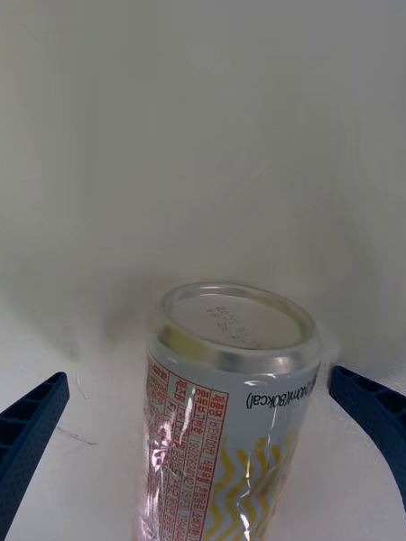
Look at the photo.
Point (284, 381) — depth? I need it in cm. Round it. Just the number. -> 8
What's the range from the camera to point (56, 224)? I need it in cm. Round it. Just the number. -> 13
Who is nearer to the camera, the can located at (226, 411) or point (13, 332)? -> can located at (226, 411)
